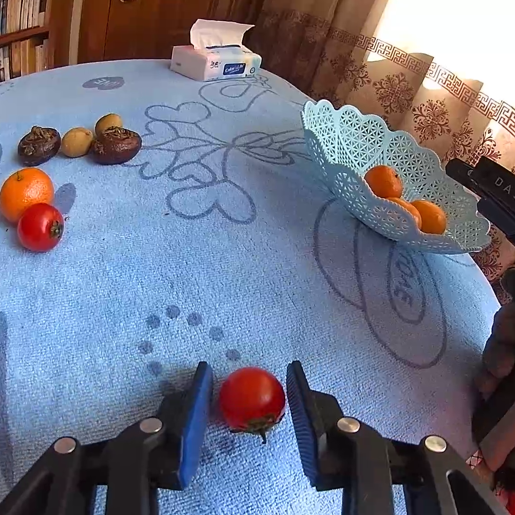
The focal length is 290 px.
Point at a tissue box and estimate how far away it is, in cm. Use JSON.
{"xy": [216, 57], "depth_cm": 33.0}
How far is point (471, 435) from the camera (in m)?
0.134
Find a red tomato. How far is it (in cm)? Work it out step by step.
Location: (251, 400)
Endpoints: (218, 393), (285, 408)
Apparent size = sqrt((285 - 218)^2 + (408 - 393)^2) = 69 px
Actual size: about 2.6 cm
Distance from the camera = focal length * actual size / apparent size = 290 * 2.6 / 69 = 10.9 cm
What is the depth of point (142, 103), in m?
0.265
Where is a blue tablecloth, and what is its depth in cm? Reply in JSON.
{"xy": [205, 267], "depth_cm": 16.5}
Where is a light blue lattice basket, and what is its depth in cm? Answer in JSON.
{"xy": [353, 143], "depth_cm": 29.0}
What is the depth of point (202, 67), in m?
0.335
